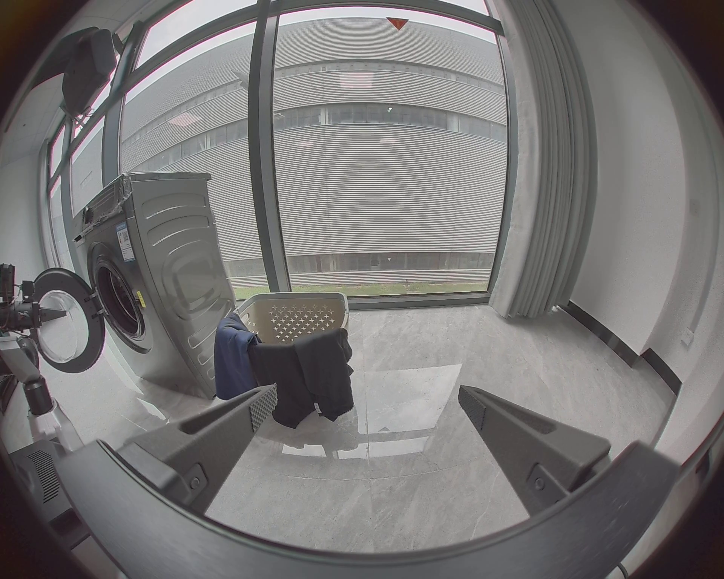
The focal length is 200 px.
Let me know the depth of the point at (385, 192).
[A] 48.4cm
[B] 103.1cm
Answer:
[B]
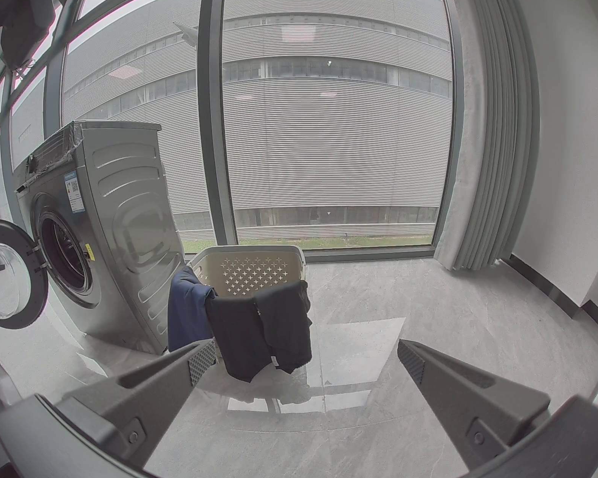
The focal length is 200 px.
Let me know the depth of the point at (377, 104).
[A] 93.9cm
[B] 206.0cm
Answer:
[A]
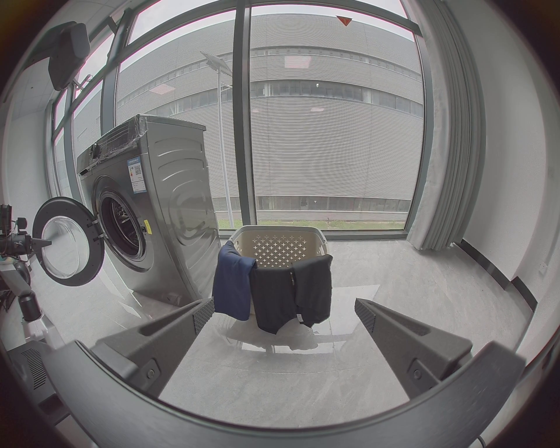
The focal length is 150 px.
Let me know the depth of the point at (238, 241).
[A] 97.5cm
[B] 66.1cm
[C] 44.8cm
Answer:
[B]
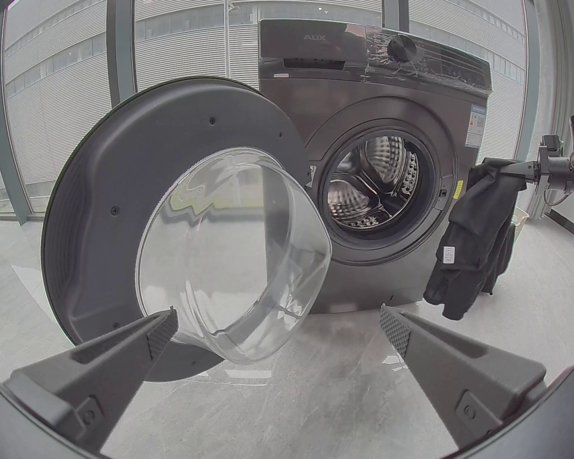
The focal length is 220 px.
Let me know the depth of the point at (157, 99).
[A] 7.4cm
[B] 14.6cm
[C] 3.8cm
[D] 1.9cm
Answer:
[B]
